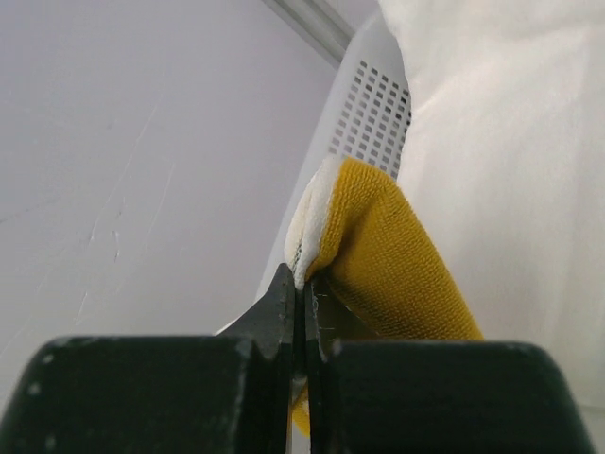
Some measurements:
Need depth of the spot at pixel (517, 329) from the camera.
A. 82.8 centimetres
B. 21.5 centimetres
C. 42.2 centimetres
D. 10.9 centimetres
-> B
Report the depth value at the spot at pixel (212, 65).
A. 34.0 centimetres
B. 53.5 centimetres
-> A
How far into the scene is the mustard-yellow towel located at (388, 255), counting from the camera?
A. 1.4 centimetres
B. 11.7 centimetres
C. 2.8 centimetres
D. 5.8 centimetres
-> B
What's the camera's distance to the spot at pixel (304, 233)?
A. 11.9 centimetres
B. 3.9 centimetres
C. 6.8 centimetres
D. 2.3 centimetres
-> A
